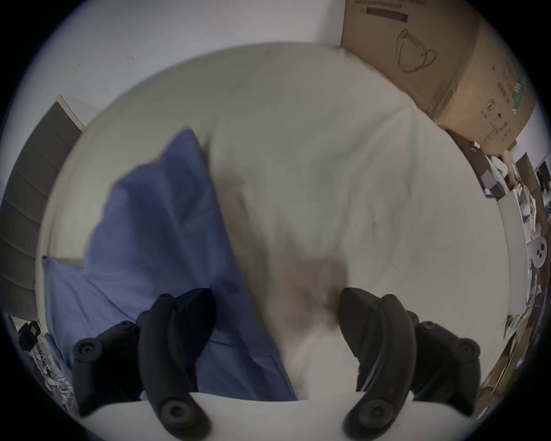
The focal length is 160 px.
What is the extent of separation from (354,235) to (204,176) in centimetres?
12.6

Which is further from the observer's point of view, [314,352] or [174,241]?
[174,241]

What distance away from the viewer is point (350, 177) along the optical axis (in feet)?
0.397

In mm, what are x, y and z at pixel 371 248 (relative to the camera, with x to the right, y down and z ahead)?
(68, 19, 101)

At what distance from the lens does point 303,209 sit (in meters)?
0.112

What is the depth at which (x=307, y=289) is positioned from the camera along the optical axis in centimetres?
9.3

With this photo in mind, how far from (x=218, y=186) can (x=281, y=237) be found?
2.54 inches

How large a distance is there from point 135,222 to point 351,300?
0.187 meters

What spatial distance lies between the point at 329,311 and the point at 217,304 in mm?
72

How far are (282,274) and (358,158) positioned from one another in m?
0.119

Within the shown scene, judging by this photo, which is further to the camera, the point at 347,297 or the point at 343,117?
the point at 343,117

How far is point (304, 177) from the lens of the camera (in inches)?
4.80

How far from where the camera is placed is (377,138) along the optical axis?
139 mm

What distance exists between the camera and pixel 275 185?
12.0cm

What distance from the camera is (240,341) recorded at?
0.088 m

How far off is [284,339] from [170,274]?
0.097 m

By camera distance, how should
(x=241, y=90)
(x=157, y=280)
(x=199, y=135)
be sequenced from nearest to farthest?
(x=157, y=280), (x=199, y=135), (x=241, y=90)

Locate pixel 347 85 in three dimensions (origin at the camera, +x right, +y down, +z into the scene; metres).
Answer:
(0.119, -0.224, 0.190)

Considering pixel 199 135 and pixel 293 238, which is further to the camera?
pixel 199 135

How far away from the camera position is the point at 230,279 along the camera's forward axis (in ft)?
0.328

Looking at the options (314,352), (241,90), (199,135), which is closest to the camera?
(314,352)

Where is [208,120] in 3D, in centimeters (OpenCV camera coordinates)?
(-7.9, -11.9, 15.9)

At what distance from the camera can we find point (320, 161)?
127 millimetres
